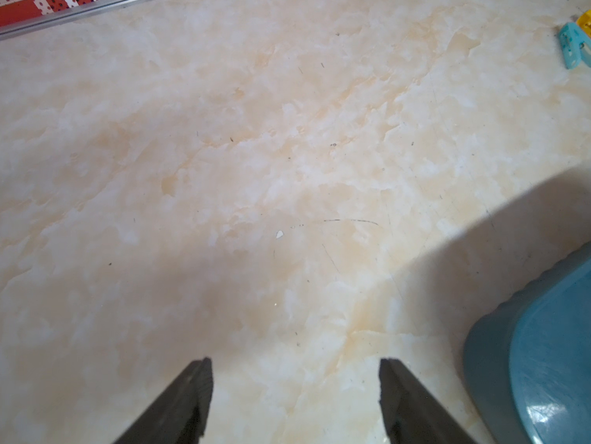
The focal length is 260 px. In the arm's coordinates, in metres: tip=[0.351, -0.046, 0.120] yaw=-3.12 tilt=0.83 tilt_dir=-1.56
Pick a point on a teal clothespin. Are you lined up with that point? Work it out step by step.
Teal clothespin: at (579, 49)
Spot straight below the gripper: (292, 352)
Error right in the picture ~ 0.315 m
Error up in the picture ~ 0.281 m
Picture right, in the arm's axes = (cos(yaw), sin(yaw)) = (cos(-3.12), sin(-3.12)) = (-1.000, -0.022)
Picture up, in the arm's axes = (-sin(yaw), cos(yaw)) = (0.022, -1.000)
Move = error right * picture right + error up * picture up = 0.315 * (-1.000, -0.022) + 0.281 * (0.022, -1.000) = (-0.309, -0.288) m
Target = tip + move = (0.351, -0.046) + (-0.309, -0.288) = (0.042, -0.334) m
Length of the move = sqrt((-0.309)**2 + (-0.288)**2) = 0.422 m
Lined up (within 0.02 m)? 0.422 >= 0.02, so no
